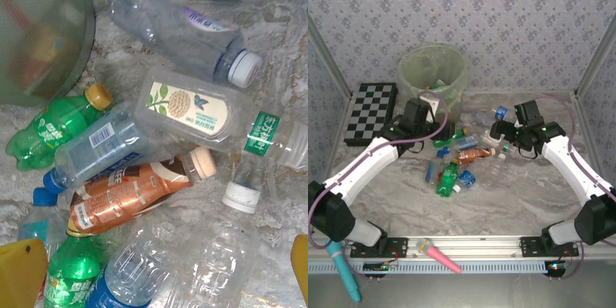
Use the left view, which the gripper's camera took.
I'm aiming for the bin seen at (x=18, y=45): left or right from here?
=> Left
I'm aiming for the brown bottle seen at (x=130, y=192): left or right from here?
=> Left
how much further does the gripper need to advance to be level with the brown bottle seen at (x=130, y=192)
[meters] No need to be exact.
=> 0.14 m
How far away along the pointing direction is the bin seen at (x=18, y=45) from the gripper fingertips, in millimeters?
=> 218 mm
